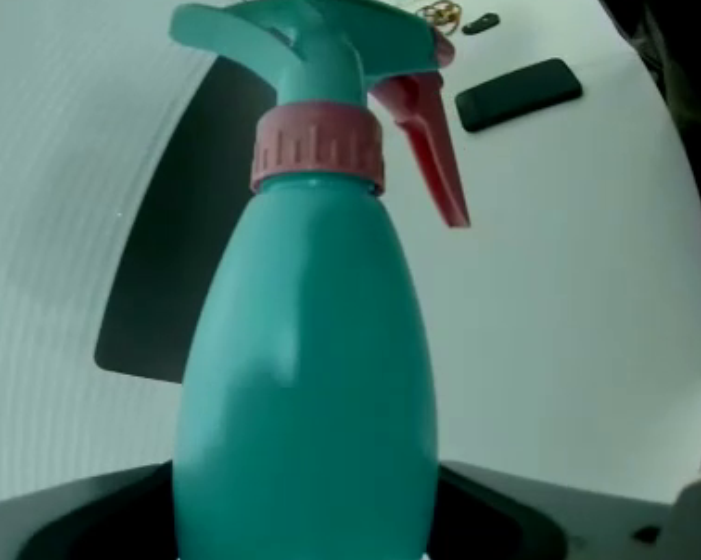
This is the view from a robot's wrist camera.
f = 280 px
What's the depth of the teal spray bottle @ x=303, y=412 in this frame? In millimetres, please. Digits only.
55
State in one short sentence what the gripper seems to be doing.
It seems to be gripping or reaching for a spray bottle.
Compute the depth of pixel x=523, y=351 in camera coordinates. In millimetres, please. Digits only.
225
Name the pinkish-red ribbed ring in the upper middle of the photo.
The spray bottle's screw collar
For pixel x=160, y=295 and the pink collar @ x=318, y=151, how much farther from the camera is the first? In millimetres, please. Digits only.
297
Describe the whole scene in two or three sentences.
A teal spray bottle with a pinkish-red collar and trigger fills the middle of the view, with dark gripper parts at the bottom edge. Behind it is a pale surface with a large dark flat panel on the left and a small black rounded rectangular object at the upper right. A gold-colored item and a small dark object sit near the top edge.
